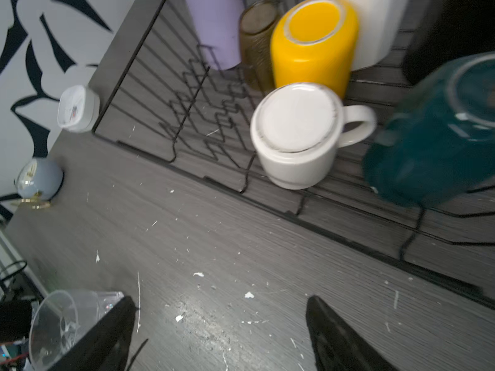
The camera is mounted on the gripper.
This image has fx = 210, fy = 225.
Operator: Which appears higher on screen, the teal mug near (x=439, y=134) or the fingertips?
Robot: the teal mug near (x=439, y=134)
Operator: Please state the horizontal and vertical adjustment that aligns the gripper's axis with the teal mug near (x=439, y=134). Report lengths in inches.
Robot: right by 5.5 in and up by 2.2 in
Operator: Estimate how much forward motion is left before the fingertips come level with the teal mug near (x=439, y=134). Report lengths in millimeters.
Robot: 68 mm
